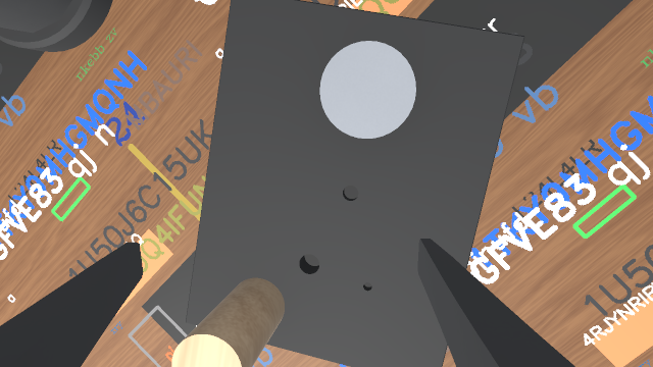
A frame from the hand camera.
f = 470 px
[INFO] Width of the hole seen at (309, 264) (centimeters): 1.0
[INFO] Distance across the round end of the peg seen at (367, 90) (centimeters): 3.8
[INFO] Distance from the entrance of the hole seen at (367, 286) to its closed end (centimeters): 0.5
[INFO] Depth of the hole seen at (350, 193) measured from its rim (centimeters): 0.5
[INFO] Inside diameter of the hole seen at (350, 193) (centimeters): 0.7
